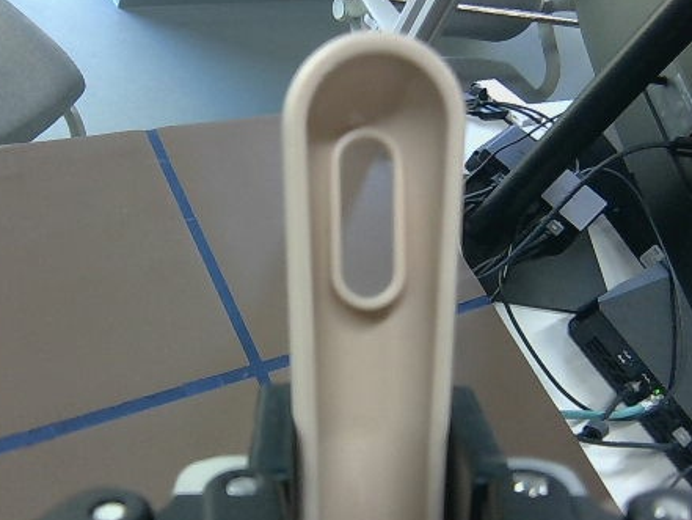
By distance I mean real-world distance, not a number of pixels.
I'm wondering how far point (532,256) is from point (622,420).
about 19.0 cm

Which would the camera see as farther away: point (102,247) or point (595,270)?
point (595,270)

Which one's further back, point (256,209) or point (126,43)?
point (126,43)

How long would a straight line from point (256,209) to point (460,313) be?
about 19.9 cm

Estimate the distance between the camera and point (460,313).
about 64.1 cm

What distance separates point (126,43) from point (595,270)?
about 133.6 cm

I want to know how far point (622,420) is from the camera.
about 70.9 cm

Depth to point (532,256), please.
about 79.4 cm

